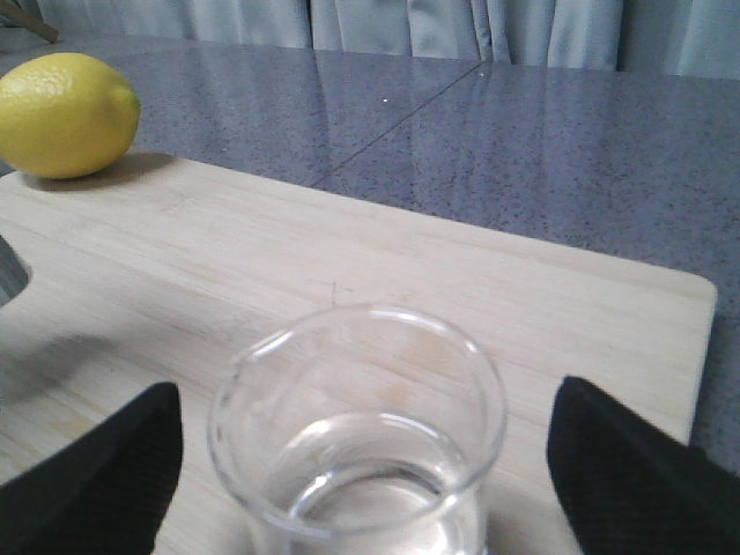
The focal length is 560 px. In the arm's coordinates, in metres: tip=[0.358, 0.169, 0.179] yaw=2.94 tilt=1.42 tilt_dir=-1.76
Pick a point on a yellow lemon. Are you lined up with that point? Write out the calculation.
Yellow lemon: at (71, 109)
Spot straight below the gripper: (388, 520)
Error right in the picture ~ -0.151 m
Error up in the picture ~ 0.209 m
Picture right, in the arm's axes = (cos(yaw), sin(yaw)) = (cos(2.94), sin(2.94)) = (-0.980, 0.200)
Picture up, in the arm's axes = (-sin(yaw), cos(yaw)) = (-0.200, -0.980)
Move = error right * picture right + error up * picture up = -0.151 * (-0.980, 0.200) + 0.209 * (-0.200, -0.980) = (0.106, -0.235) m
New position = tip + move = (0.358, 0.169) + (0.106, -0.235) = (0.464, -0.066) m
Distance to move = sqrt(0.106**2 + (-0.235)**2) = 0.258 m
Lined up (within 0.02 m)? 0.258 >= 0.02, so no
